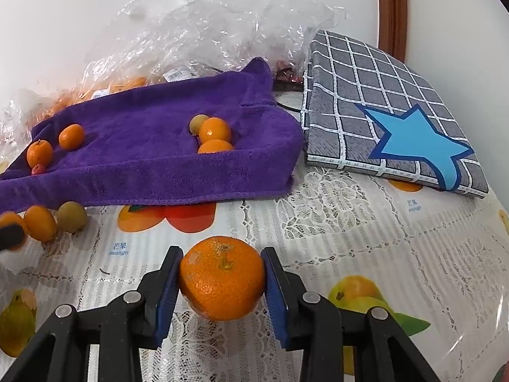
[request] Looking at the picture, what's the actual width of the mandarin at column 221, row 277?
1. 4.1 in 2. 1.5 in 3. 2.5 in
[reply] 2. 1.5 in
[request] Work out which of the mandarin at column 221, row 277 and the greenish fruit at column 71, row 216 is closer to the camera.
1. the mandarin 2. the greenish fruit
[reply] 1. the mandarin
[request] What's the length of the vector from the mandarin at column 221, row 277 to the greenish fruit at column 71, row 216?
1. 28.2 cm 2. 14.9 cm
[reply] 2. 14.9 cm
